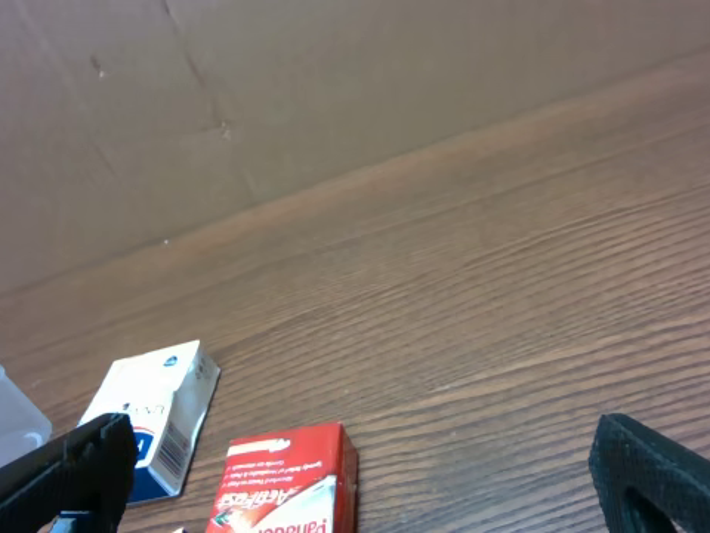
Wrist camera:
Input: Give the depth of the point at (0, 268) relative to the camera.
Output: Close to 63.9 centimeters.
Input: Which is more close to camera, the white-and-blue box at (154, 400) or the point at (335, 113)?
Output: The white-and-blue box at (154, 400), by the look of it.
Input: Distance from camera: which is greater, the brown cardboard wall at (258, 102) or the red box at (281, 481)?
Output: Looks like the brown cardboard wall.
